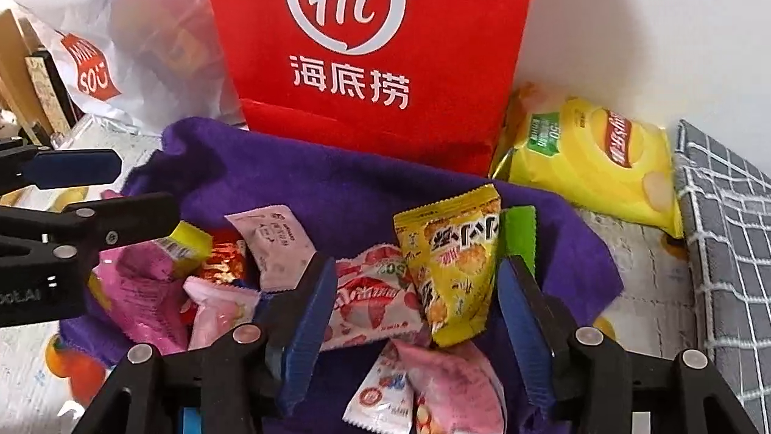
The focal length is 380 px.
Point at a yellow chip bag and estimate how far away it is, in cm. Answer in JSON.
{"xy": [449, 241], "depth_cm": 20.1}
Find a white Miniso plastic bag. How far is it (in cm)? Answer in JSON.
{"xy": [131, 37], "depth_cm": 23.1}
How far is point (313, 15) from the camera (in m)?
0.23
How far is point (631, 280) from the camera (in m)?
0.25
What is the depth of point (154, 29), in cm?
24.6
